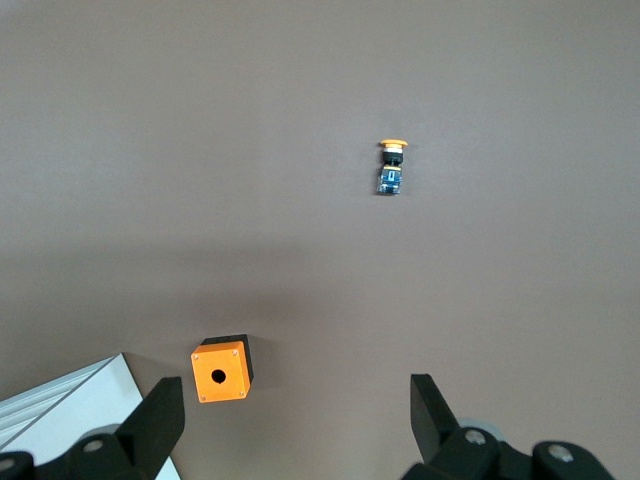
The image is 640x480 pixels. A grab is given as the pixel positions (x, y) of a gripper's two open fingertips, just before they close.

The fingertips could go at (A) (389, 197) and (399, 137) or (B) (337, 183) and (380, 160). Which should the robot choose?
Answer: A

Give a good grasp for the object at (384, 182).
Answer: [[374, 164], [406, 169]]

